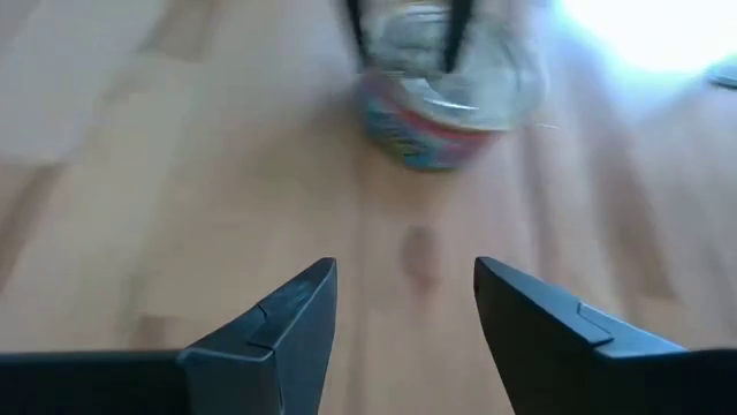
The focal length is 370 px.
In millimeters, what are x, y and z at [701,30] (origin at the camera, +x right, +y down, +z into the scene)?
(306, -167, 350)

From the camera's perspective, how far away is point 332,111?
0.20 metres

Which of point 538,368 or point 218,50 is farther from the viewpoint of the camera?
point 218,50

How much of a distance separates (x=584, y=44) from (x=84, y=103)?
0.33 m

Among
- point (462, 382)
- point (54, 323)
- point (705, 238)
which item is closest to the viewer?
point (54, 323)

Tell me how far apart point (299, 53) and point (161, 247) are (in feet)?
0.42

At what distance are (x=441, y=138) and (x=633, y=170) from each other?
0.15 meters

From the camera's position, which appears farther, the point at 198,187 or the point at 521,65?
the point at 521,65

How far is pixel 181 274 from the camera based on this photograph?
0.477ft

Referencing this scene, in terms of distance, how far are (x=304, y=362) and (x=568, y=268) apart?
16.6cm

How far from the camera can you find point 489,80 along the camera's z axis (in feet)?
0.58

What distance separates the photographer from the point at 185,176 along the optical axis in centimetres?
16.3

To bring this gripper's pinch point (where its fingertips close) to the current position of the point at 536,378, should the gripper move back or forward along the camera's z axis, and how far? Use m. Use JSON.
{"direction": "back", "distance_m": 0.035}

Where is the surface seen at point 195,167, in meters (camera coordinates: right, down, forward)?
(-0.081, -0.018, 0.166)

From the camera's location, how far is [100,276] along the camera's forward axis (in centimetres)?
13.8

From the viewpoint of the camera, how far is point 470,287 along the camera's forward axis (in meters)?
0.17

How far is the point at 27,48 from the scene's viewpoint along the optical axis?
0.17 metres

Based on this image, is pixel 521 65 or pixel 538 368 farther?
pixel 521 65

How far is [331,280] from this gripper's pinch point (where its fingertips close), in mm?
27

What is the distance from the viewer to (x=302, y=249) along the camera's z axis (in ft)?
0.53

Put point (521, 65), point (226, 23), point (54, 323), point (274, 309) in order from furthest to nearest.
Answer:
point (226, 23) → point (521, 65) → point (54, 323) → point (274, 309)

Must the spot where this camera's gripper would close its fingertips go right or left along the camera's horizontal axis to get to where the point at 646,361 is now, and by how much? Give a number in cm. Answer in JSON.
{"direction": "right", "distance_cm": 2.5}

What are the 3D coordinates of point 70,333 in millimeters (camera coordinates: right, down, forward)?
(-106, 43, 128)

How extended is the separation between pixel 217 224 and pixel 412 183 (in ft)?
0.31

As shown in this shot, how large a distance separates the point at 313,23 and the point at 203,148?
107 millimetres

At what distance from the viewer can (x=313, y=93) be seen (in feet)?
0.66

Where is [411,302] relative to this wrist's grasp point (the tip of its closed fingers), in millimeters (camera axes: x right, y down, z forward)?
(5, 23, 55)
